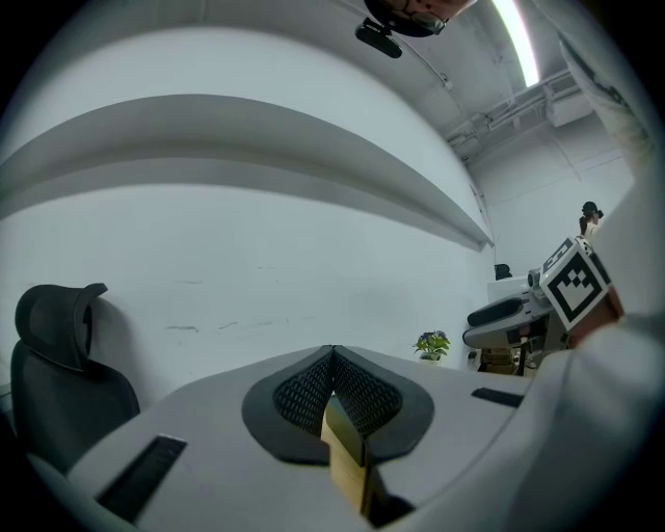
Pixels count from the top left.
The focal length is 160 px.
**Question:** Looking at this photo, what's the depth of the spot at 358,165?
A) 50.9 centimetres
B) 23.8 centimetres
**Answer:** A

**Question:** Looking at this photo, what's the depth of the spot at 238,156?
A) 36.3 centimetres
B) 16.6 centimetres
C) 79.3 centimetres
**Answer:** A

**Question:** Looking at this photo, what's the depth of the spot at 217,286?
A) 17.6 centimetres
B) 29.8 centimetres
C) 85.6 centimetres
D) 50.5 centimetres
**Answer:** B

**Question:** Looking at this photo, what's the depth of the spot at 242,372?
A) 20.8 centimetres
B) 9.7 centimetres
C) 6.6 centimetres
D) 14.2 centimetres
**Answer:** C

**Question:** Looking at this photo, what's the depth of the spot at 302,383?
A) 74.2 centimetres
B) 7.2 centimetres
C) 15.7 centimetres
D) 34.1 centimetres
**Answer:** B

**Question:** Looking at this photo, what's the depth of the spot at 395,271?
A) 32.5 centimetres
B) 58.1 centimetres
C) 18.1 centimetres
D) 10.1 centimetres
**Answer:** B

